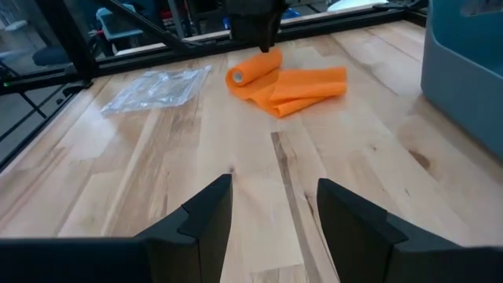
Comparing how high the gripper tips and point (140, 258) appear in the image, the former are higher.
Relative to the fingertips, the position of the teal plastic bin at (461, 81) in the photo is higher.
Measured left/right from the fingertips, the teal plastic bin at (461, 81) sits 19.2 centimetres right.
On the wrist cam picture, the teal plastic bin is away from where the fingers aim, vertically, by 2.5 centimetres up.
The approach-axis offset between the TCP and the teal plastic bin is 15.5 centimetres.
